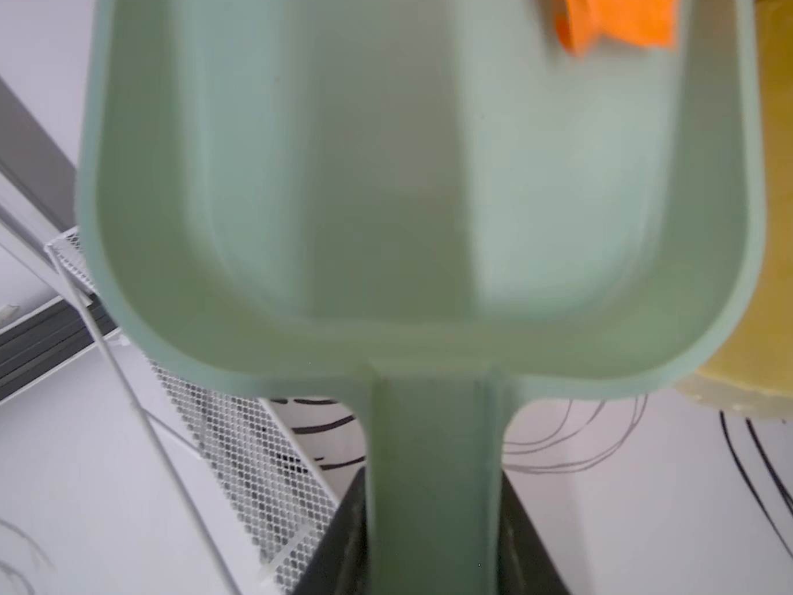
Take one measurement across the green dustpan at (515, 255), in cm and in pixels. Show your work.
Physical size ≈ 12.6 cm
Edge pixels: (87, 255), (761, 255)
Size in pixels = 761 - 87 = 674 px
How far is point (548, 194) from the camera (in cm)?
10.7
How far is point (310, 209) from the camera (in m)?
0.107
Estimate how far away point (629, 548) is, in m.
0.249
